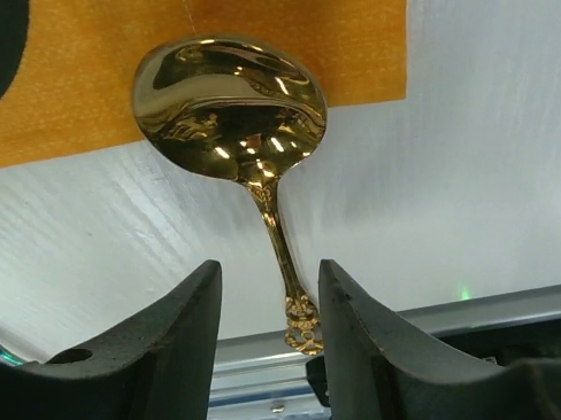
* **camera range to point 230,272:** 18 centimeters
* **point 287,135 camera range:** 11 centimeters
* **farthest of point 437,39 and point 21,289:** Point 21,289
